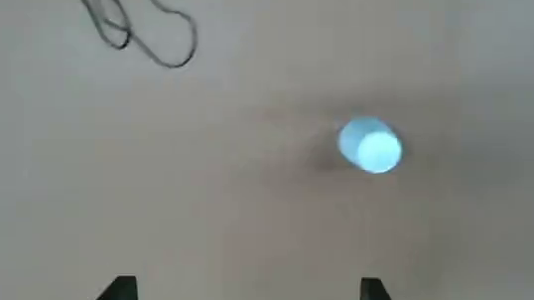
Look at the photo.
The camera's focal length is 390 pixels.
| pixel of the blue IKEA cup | column 369, row 145 |
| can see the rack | N |
